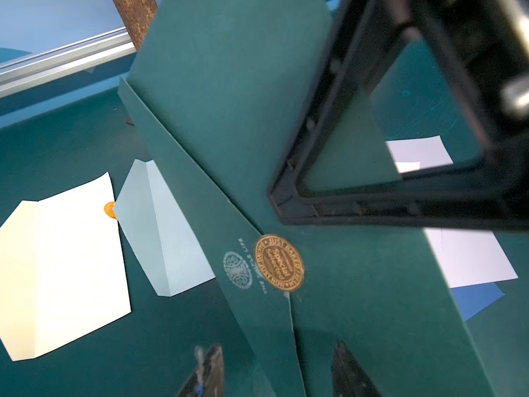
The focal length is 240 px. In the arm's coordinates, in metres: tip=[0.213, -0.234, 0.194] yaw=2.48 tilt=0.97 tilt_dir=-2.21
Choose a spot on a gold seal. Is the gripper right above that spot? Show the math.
Gold seal: at (278, 262)
Spot straight below the gripper: (279, 348)
Error right in the picture ≈ 0.001 m
Error up in the picture ≈ 0.033 m
Picture right, in the arm's axes = (cos(yaw), sin(yaw)) = (cos(2.48), sin(2.48)) = (-0.789, 0.614)
Picture up, in the arm's axes = (-sin(yaw), cos(yaw)) = (-0.614, -0.789)
Move = error right × picture right + error up × picture up = 0.001 × (-0.789, 0.614) + 0.033 × (-0.614, -0.789) = (-0.021, -0.025) m
Target = tip + move = (0.213, -0.234) + (-0.021, -0.025) = (0.192, -0.259) m
Distance to move = √((-0.021)² + (-0.025)²) = 0.033 m
Lined up (within 0.02 m)? 0.033 ≥ 0.02, so no
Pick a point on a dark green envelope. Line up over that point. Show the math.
Dark green envelope: at (229, 93)
Spot straight below the gripper: (279, 348)
Error right in the picture ≈ -0.018 m
Error up in the picture ≈ 0.088 m
Picture right, in the arm's axes = (cos(yaw), sin(yaw)) = (cos(2.48), sin(2.48)) = (-0.789, 0.614)
Picture up, in the arm's axes = (-sin(yaw), cos(yaw)) = (-0.614, -0.789)
Move = error right × picture right + error up × picture up = -0.018 × (-0.789, 0.614) + 0.088 × (-0.614, -0.789) = (-0.040, -0.080) m
Target = tip + move = (0.213, -0.234) + (-0.040, -0.080) = (0.173, -0.314) m
Distance to move = √((-0.040)² + (-0.080)²) = 0.089 m
Lined up before the move (within 0.02 m)? 0.089 ≥ 0.02, so no
